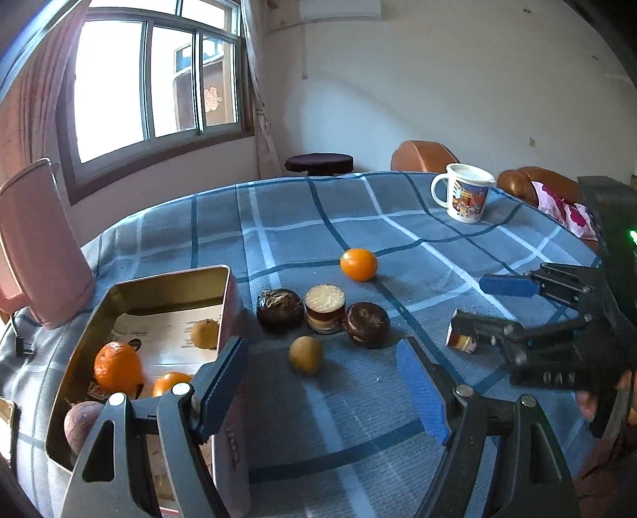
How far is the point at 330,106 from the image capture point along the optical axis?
2045 millimetres

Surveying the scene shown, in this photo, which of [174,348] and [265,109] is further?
[265,109]

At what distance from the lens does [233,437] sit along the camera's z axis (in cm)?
10.9

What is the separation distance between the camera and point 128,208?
914 millimetres

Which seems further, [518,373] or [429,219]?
[429,219]

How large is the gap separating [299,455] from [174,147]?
1.605m

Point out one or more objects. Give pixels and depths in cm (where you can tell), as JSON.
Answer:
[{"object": "metal tin", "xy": [223, 295]}, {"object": "printed white mug", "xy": [466, 191], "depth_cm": 36.4}, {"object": "small yellow fruit", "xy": [205, 334], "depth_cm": 17.9}, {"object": "small brown-yellow fruit", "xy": [305, 354], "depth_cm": 16.5}, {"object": "pink jug", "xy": [40, 247]}, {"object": "dark stool", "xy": [319, 163], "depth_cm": 191.7}]

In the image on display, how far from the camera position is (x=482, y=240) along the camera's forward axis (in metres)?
0.346

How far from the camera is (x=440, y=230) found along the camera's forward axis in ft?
1.211

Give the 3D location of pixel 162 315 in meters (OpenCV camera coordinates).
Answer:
(-0.169, 0.043, 0.219)

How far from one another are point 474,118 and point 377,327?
8.880 ft

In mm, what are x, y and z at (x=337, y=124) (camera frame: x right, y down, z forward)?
(165, -1527, 2153)

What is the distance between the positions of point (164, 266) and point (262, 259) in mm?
151

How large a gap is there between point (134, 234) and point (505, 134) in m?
2.991

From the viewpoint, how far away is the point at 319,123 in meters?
2.174

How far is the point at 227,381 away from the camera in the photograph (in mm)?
86

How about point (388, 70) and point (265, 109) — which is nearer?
point (388, 70)

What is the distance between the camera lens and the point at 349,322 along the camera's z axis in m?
0.186
